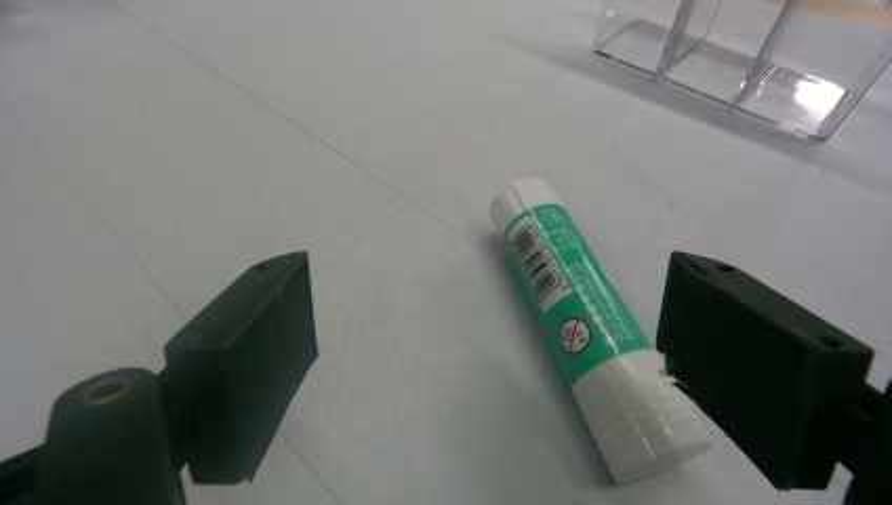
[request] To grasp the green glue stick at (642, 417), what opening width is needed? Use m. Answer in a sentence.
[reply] The breadth of the green glue stick at (642, 417) is about 0.024 m.
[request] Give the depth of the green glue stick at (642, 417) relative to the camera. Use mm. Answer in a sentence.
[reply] The green glue stick at (642, 417) lies at roughly 112 mm from the camera.
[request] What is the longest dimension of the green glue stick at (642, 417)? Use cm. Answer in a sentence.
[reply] The true length of the green glue stick at (642, 417), not its pixel size, is 9.7 cm.
